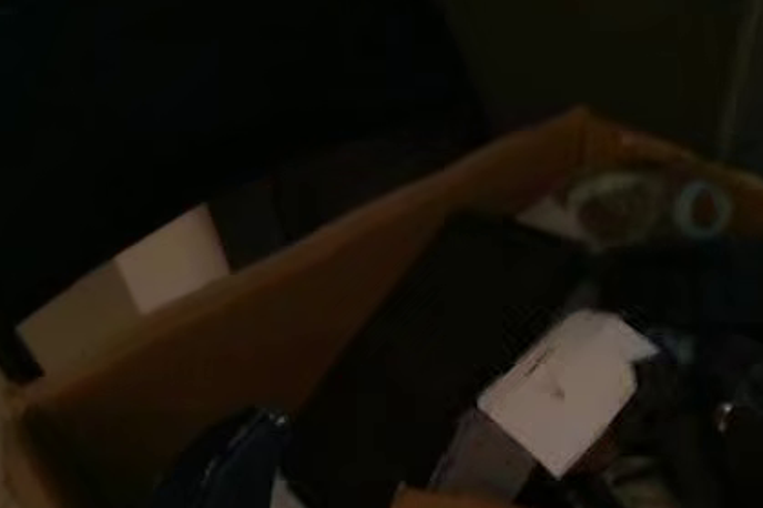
Input: What's the actual width across the white paper slip at (556, 403)? Tell me briefly.
Output: Looks like 8 centimeters.
Input: Work out how far the white paper slip at (556, 403) is from the camera's viewpoint. Tell me briefly.
Output: Around 35 centimeters.
